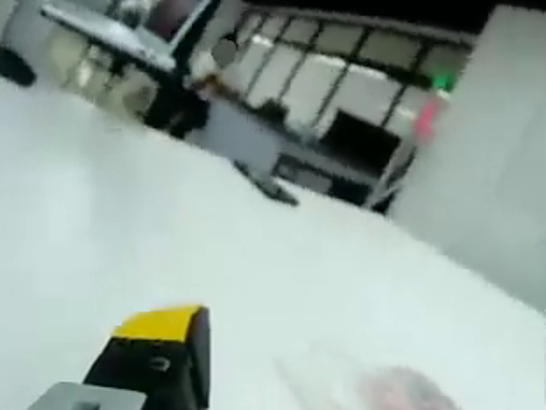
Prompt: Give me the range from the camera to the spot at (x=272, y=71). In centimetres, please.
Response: Around 523.1 centimetres

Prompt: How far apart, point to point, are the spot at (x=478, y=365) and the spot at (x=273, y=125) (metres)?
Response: Around 2.366 metres

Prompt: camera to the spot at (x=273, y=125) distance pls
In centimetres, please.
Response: Around 260.5 centimetres

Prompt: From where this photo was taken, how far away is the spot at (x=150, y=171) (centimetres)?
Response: Around 50.7 centimetres

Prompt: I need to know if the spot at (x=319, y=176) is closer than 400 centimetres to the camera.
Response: Yes

